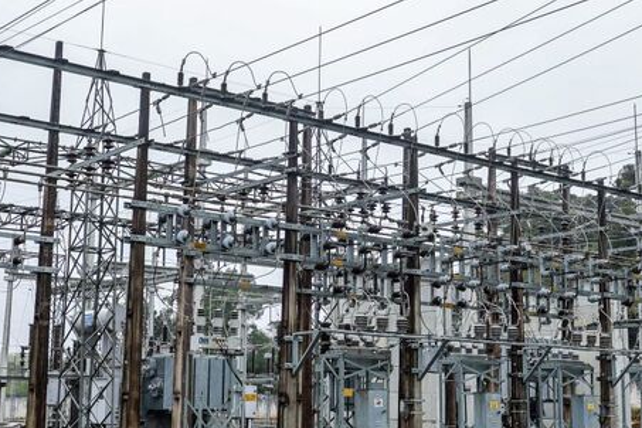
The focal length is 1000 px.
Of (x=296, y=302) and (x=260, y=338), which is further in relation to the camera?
(x=260, y=338)

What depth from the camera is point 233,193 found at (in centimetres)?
1921

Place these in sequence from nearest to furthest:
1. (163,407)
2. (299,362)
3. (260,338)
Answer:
(299,362) → (163,407) → (260,338)

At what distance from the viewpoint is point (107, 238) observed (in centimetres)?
2769

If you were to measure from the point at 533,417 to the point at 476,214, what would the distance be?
644 cm

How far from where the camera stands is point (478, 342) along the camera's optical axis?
20426mm

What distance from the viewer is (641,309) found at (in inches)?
1013

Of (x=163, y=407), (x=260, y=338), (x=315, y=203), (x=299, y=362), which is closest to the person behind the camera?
(x=299, y=362)

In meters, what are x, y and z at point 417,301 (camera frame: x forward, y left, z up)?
(20.97, -2.02, -1.83)

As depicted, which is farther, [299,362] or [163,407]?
[163,407]

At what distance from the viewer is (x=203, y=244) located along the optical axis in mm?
17451

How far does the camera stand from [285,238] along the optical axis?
1922 cm

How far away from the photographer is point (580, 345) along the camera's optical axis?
924 inches

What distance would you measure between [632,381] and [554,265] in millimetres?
5142

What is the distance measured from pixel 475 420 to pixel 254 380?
494 cm

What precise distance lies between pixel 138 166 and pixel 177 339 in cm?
545

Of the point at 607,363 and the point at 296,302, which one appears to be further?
the point at 607,363

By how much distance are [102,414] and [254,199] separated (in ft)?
34.9

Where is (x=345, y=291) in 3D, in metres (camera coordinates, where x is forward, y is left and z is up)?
(20.24, -0.48, -1.57)

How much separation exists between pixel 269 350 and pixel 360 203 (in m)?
18.3

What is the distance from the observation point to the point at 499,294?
23019 mm

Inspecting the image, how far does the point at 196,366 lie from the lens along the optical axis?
2103cm

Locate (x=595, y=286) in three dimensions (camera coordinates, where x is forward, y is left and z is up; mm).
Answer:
(27699, -7607, -2026)
